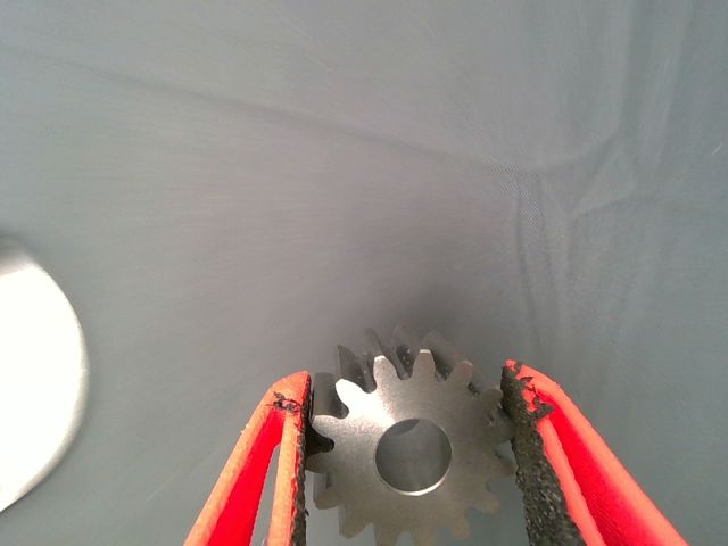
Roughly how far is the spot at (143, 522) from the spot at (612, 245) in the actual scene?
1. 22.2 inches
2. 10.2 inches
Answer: 2
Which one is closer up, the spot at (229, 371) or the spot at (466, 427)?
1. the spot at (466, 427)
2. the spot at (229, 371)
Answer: 1
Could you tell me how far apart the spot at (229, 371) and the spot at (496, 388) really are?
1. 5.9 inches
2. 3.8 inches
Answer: 1
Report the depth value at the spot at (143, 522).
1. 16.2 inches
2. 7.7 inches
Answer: 2
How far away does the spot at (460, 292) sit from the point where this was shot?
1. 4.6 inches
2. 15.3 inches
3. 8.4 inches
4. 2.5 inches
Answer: 3
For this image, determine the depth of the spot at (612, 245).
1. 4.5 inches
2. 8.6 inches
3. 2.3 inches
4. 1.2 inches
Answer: 2
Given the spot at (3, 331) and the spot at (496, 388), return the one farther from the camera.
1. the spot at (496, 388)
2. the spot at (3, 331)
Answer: 2
